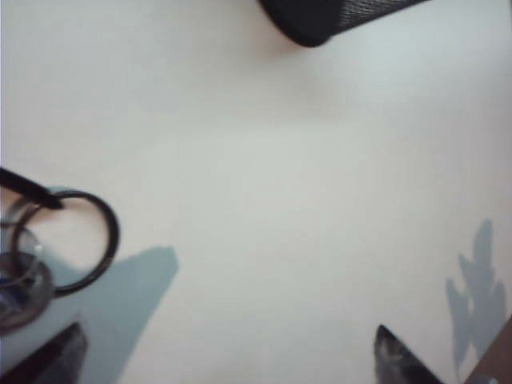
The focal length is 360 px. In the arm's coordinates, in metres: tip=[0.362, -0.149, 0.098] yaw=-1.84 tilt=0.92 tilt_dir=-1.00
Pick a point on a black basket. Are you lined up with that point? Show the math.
Black basket: pixel (308, 22)
Where the gripper would land, going straight down: (128, 302)
Gap right in the picture ≈ 0.088 m
Gap up in the picture ≈ 0.151 m
Picture right, in the arm's axes = (cos(yaw), sin(yaw)) = (cos(-1.84), sin(-1.84)) = (-0.266, -0.964)
Picture up, in the arm's axes = (-sin(yaw), cos(yaw)) = (0.964, -0.266)
Move = gap right × picture right + gap up × picture up = 0.088 × (-0.266, -0.964) + 0.151 × (0.964, -0.266) = (0.122, -0.125) m
Goal = tip + move = (0.362, -0.149) + (0.122, -0.125) = (0.484, -0.274) m
Length of the move = √(0.122² + (-0.125)²) = 0.175 m
Lined up (within 0.02 m)? 0.175 ≥ 0.02, so no
